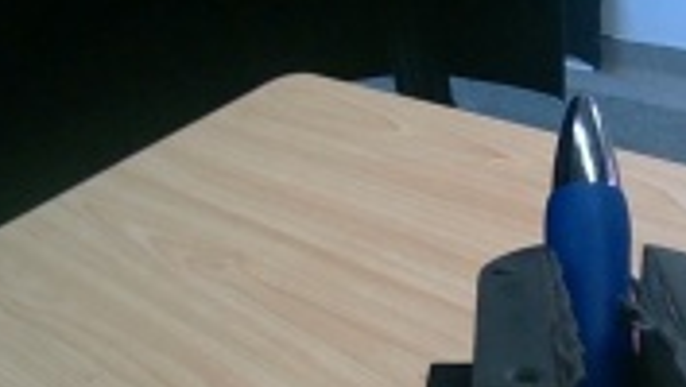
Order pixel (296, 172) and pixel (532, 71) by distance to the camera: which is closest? Pixel (296, 172)
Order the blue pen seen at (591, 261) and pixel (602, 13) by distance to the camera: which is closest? The blue pen seen at (591, 261)
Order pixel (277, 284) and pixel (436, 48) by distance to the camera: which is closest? Pixel (277, 284)
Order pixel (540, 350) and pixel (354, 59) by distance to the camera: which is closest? Pixel (540, 350)
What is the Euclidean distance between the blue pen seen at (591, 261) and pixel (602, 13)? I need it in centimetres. 198.4 cm
